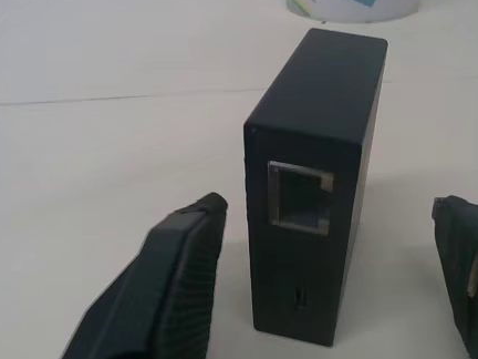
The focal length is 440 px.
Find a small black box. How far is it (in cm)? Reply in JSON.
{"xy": [315, 177], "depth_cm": 8.1}
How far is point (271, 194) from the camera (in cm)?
8.5
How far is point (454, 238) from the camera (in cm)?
9.0
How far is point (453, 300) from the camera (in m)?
0.090
